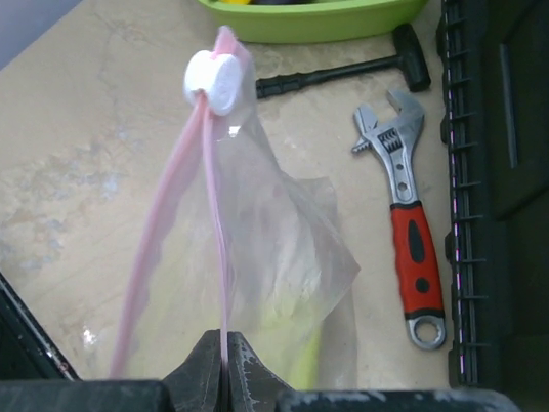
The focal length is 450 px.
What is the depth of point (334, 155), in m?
0.46
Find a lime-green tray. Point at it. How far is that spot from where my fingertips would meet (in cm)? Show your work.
Where the fingertips would meet: at (224, 336), depth ≈ 14.6 cm
Lime-green tray: at (357, 13), depth ≈ 43.3 cm
Forward = object depth - fingertip depth = 43.3 - 14.6 = 28.7 cm
Right of the fingertips ≈ 12.7 cm
Down from the fingertips ≈ -24.5 cm
Distance = √(forward² + right² + down²) = √(28.7² + 12.7² + (-24.5)²) = 39.8 cm
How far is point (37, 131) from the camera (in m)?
0.52
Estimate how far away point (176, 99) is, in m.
0.51
